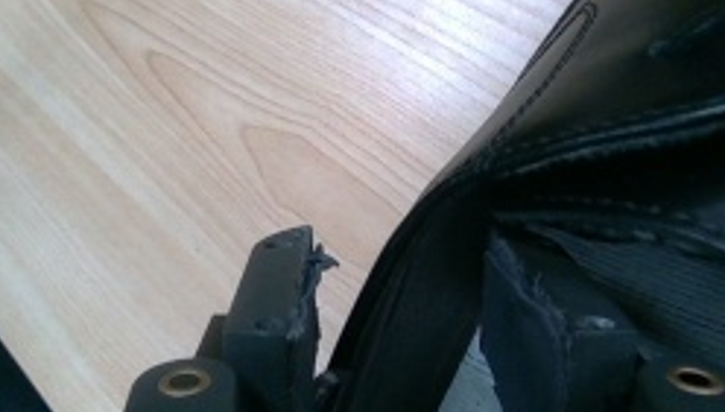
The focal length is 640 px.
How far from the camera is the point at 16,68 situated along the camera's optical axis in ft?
0.92

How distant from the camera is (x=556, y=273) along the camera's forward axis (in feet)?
0.29

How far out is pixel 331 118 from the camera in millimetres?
215

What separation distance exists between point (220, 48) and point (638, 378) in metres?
0.20

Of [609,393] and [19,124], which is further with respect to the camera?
[19,124]

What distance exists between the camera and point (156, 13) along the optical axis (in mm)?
257

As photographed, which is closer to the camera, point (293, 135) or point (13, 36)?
point (293, 135)

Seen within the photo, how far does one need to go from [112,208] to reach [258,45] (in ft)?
0.27

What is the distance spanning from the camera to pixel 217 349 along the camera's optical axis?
7.8 cm

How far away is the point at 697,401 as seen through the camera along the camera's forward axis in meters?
0.07

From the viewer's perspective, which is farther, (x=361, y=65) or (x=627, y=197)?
(x=361, y=65)

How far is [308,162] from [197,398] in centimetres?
15.1

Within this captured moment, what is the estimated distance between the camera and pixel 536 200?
9.0 centimetres

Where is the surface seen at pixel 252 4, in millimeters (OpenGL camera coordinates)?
(-41, 74, -239)

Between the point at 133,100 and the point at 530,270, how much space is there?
0.672 ft

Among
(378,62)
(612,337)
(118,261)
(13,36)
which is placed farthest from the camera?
(13,36)

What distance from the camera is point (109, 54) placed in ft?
0.86

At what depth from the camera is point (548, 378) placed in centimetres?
7.7

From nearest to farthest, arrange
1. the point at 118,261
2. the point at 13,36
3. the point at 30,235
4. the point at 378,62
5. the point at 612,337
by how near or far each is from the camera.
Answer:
the point at 612,337, the point at 378,62, the point at 118,261, the point at 30,235, the point at 13,36

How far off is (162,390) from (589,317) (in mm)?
50

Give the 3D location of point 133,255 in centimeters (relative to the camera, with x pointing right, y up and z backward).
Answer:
(-8.5, -1.9, -23.3)

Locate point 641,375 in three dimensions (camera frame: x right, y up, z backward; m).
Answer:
(0.031, -0.019, -0.071)

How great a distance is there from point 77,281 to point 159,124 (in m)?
0.07
